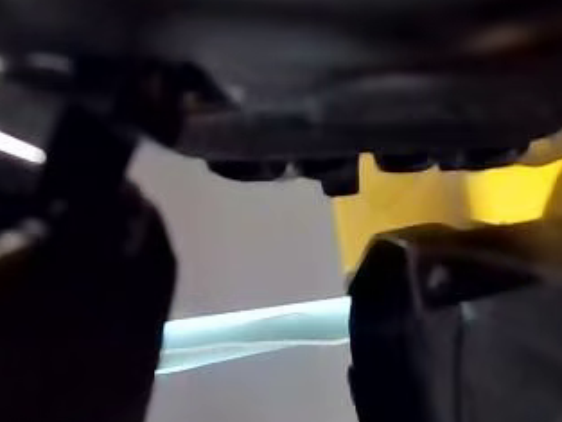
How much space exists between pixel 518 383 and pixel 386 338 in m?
0.038

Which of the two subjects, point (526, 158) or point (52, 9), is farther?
point (526, 158)

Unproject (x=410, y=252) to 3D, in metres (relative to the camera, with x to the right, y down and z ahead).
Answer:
(0.033, 0.011, 0.132)

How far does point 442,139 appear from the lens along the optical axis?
7.2 cm

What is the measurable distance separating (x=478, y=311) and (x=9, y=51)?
105mm

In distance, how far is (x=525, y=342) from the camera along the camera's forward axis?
0.373 feet

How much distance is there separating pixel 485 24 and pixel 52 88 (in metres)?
0.045

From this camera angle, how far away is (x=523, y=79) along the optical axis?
61mm

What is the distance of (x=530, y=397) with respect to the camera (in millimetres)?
115

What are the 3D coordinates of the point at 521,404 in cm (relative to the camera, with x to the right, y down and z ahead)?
(5.5, 4.5, 11.7)

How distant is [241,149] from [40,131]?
2.6 centimetres

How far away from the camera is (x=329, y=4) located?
5.4cm

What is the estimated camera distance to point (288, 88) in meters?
0.065

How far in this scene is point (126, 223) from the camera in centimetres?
6.6

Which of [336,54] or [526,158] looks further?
[526,158]

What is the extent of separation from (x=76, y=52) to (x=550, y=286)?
93mm

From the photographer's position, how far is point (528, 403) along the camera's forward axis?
116mm

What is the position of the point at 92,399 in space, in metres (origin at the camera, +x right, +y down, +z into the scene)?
(-0.022, 0.023, 0.064)

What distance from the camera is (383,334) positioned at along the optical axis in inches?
5.80
